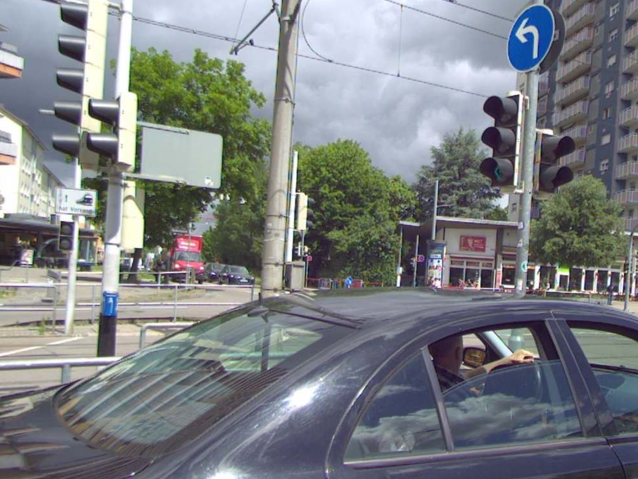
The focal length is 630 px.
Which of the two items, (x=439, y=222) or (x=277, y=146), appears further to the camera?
(x=439, y=222)

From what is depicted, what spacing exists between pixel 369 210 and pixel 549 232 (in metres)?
20.4

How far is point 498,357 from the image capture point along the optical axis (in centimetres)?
372

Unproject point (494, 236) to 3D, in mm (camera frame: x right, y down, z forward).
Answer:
(15641, -283, 55220)

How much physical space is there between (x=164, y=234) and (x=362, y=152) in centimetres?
3723

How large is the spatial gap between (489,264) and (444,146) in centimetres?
2733

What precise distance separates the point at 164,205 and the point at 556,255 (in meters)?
30.9

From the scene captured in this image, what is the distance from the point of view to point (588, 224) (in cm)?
4476

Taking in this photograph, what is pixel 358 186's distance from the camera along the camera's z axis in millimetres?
61085

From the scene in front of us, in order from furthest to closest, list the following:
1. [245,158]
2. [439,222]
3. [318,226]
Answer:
1. [318,226]
2. [439,222]
3. [245,158]

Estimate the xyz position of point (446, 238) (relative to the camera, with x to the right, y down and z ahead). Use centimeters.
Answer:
(1165, -3, 5656)

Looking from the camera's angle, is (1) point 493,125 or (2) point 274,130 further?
(2) point 274,130

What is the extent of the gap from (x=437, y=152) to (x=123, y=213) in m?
74.9

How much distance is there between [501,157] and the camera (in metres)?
5.66

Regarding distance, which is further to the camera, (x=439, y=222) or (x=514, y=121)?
(x=439, y=222)

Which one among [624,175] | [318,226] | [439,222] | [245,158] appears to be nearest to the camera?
[245,158]

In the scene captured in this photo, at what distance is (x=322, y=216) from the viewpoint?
6019cm

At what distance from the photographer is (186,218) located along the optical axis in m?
27.7

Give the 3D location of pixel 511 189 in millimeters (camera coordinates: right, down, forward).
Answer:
(1804, -449, 5806)

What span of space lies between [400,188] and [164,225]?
50857 mm

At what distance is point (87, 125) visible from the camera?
5.59m

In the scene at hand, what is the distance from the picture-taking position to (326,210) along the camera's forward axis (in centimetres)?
6004

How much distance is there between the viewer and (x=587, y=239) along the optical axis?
4394cm
